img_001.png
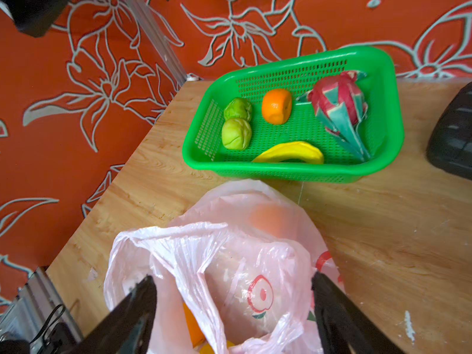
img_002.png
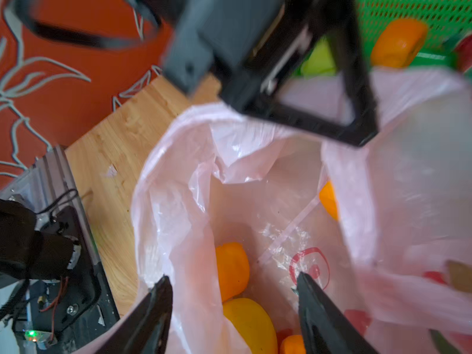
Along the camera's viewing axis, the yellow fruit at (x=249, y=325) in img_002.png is 18 cm out.
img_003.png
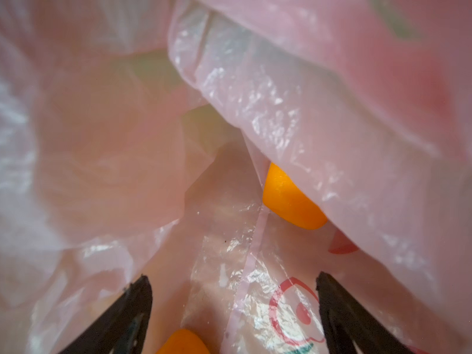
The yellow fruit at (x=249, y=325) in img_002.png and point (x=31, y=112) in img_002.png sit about 60 cm from each other.
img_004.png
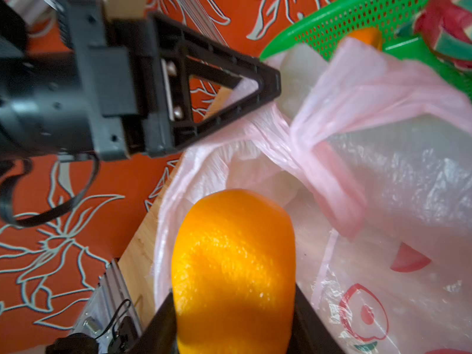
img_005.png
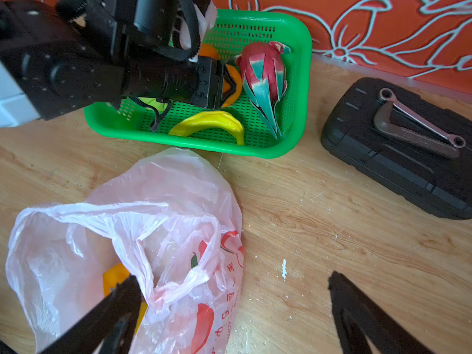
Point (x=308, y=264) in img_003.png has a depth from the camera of 18 cm.
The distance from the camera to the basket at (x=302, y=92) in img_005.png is 31 cm.
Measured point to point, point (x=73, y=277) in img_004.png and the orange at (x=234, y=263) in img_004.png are 68 cm apart.
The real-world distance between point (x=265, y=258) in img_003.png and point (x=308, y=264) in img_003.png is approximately 4 cm.
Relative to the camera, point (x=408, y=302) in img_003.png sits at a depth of 15 cm.
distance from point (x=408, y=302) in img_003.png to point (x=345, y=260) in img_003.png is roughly 5 cm
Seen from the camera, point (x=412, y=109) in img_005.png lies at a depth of 32 cm.
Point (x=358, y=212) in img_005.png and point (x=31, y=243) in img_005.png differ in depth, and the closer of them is point (x=31, y=243) in img_005.png.
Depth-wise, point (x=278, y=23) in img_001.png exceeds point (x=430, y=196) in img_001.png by 17 cm.
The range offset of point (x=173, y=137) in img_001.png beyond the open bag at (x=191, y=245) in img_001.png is 43 cm.
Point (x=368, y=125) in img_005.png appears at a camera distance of 32 cm.
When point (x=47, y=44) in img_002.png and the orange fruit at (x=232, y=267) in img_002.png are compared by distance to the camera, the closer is the orange fruit at (x=232, y=267) in img_002.png.
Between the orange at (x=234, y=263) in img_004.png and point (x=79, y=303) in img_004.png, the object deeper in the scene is point (x=79, y=303) in img_004.png.
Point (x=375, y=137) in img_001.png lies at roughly 32 cm from the camera.
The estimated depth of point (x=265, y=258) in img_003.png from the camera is 19 cm.
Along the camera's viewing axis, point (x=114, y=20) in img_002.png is 44 cm out.
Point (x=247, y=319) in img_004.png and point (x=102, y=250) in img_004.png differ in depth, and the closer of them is point (x=247, y=319) in img_004.png.
